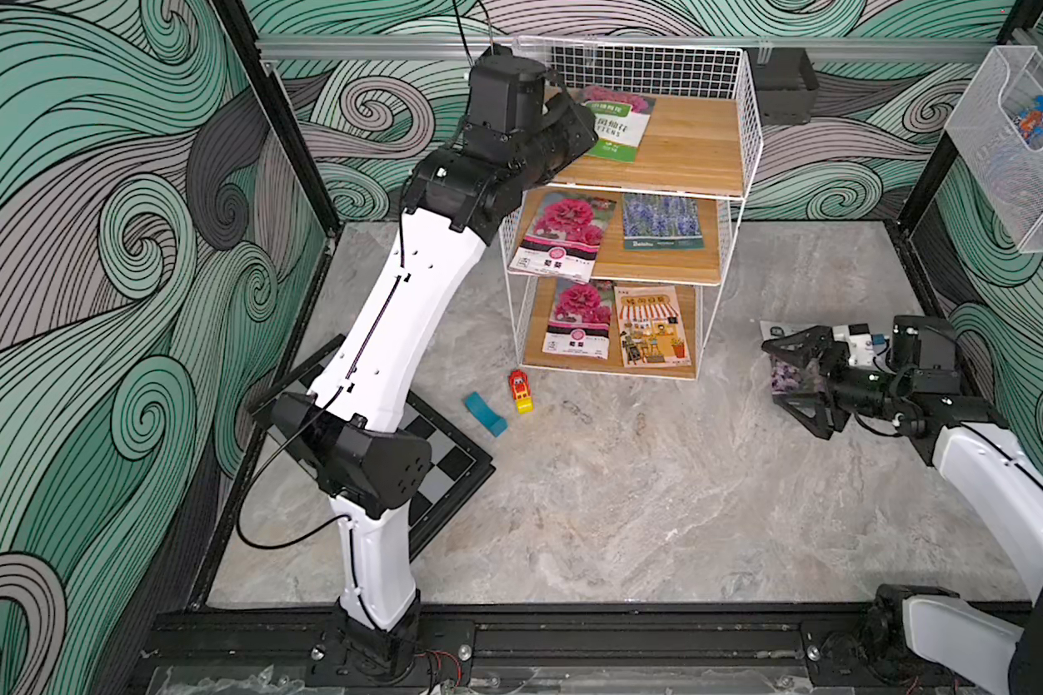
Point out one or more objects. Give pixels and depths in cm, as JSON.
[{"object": "black box on rail", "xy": [786, 85], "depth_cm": 97.5}, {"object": "blue red item in bin", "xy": [1041, 116], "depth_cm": 84.1}, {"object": "teal toy block", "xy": [472, 400], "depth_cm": 97.7}, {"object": "red yellow toy car", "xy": [519, 381], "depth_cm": 97.8}]
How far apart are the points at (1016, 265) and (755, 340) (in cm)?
42.3
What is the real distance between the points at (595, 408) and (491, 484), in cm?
19.9
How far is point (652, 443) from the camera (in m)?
0.937
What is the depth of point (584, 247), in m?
0.851
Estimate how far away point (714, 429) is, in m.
0.949
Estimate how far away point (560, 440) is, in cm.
93.8
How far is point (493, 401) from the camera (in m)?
0.981
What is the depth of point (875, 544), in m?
0.837
